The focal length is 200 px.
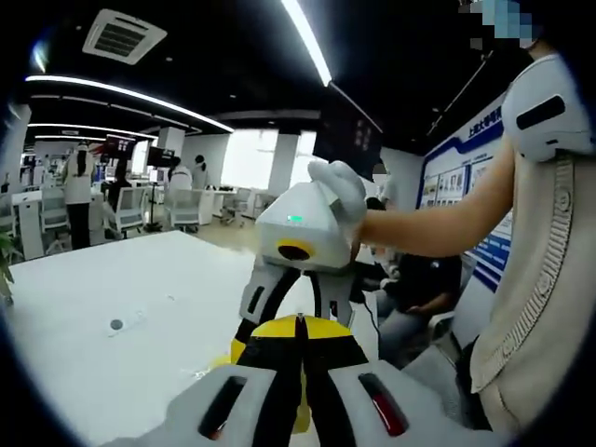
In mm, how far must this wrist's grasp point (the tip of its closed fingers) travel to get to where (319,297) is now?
43

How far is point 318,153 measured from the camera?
2.508 ft

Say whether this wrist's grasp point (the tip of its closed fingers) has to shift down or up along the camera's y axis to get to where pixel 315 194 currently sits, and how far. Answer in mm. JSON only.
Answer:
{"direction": "up", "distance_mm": 72}

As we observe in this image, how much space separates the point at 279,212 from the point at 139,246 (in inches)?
39.18

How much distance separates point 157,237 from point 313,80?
3163 mm

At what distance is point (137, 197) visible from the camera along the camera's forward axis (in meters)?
1.912

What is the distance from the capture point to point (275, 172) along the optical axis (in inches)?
205.31

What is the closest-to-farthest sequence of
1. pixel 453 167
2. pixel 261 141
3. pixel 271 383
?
pixel 271 383
pixel 453 167
pixel 261 141

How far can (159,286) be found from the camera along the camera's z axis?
0.509 meters

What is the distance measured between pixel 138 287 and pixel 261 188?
5029 millimetres

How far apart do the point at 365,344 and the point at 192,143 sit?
7.269 metres

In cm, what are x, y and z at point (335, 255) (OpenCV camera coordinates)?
(2.4, 2.3, 13.9)

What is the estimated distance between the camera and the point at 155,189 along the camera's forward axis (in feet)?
9.657

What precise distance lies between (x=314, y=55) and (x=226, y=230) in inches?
140.24

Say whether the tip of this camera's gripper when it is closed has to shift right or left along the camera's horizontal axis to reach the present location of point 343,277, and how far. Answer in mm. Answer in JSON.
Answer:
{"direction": "right", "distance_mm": 39}

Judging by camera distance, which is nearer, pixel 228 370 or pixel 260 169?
pixel 228 370

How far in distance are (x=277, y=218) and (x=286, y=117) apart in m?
4.764

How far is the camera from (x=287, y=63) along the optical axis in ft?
7.298

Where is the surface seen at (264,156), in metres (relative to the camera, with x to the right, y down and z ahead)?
(-1.018, -1.867, 5.221)

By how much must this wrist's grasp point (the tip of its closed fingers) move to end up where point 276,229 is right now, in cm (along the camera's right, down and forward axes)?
(-1.4, -4.7, 0.5)

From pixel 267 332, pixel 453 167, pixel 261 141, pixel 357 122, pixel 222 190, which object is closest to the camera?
pixel 267 332

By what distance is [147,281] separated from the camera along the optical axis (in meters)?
0.505

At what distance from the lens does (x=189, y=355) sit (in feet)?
1.009

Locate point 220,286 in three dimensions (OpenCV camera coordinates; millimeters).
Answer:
(-286, 220, 630)

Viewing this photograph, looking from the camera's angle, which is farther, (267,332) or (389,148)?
(389,148)

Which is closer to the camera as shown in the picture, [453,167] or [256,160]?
[453,167]

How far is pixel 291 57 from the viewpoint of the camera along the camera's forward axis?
2.050 m
